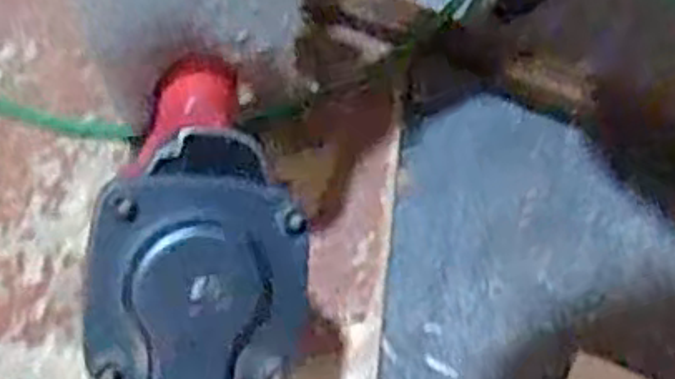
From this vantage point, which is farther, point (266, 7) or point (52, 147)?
point (52, 147)

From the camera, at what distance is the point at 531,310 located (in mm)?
539

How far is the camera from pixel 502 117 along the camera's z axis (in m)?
0.633

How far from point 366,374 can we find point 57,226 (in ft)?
0.669

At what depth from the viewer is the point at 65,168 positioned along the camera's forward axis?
0.603 m

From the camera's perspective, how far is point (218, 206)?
0.346 meters

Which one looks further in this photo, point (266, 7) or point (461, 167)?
point (461, 167)

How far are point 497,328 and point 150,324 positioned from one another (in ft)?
0.802

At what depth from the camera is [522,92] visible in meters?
0.648

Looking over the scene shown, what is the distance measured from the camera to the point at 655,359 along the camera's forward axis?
1.670 feet

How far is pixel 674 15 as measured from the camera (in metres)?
0.697

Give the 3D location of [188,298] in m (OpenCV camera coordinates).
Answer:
(-0.051, 0.038, 0.345)

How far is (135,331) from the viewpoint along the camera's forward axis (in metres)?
0.344

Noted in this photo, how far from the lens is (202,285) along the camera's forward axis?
0.345 meters

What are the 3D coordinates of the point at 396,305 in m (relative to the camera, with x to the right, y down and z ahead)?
(0.033, 0.064, 0.542)

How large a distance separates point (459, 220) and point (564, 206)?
65mm

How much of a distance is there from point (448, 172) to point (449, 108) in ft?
0.165

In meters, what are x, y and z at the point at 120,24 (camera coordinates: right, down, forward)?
(-0.076, -0.058, 0.360)

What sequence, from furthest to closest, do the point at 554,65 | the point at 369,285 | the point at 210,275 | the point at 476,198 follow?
the point at 554,65 → the point at 476,198 → the point at 369,285 → the point at 210,275

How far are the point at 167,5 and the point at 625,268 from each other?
0.317 metres

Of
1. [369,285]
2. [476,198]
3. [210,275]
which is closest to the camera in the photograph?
[210,275]

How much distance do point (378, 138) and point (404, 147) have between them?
0.057 ft

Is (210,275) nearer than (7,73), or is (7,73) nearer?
(210,275)
